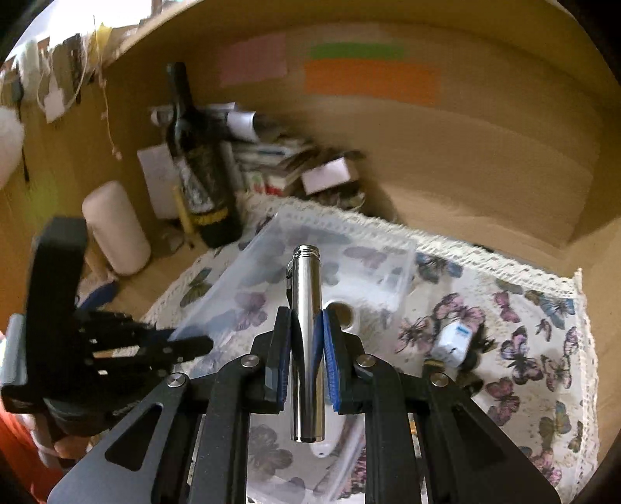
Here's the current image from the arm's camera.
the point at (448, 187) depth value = 32.4 centimeters
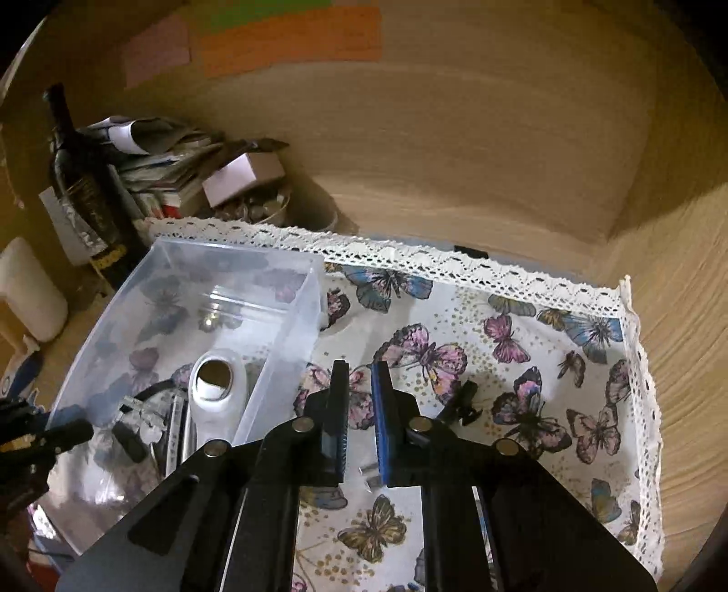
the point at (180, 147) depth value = 24.9 centimeters
